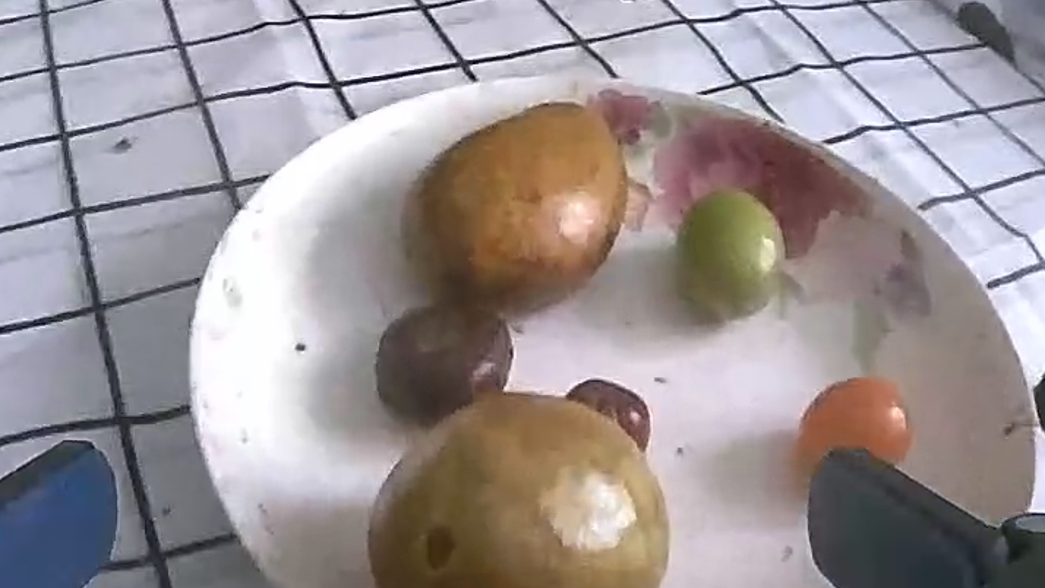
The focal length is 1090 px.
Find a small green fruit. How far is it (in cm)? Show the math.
Position in the image: (729, 243)
Opposite edges: (731, 190), (731, 319)
Span in pixels = 319 - 190 = 129 px
Real span ≈ 3.5 cm
Distance from the camera = focal length * real span / span in pixels = 1090 * 3.5 / 129 = 29.6 cm
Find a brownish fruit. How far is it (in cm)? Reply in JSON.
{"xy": [517, 534], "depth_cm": 17.5}
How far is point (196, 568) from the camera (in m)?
0.225
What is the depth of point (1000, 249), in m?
0.326
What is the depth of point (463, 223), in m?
0.262
